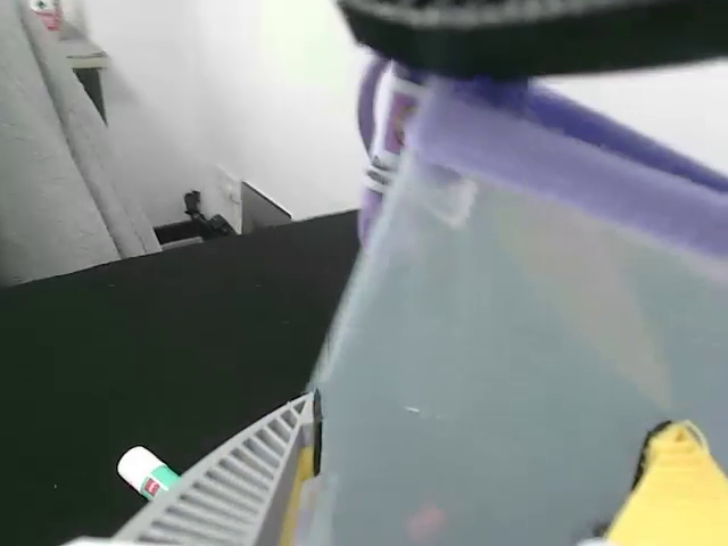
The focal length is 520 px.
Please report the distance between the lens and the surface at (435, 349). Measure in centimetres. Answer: 13.1 cm
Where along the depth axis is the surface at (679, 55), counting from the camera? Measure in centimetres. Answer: 6.2 cm
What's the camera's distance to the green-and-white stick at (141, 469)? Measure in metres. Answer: 0.316 m
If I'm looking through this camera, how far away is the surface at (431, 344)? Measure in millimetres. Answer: 130 mm
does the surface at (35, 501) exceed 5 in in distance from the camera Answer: yes
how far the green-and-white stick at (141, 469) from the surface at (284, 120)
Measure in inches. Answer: 50.3 in
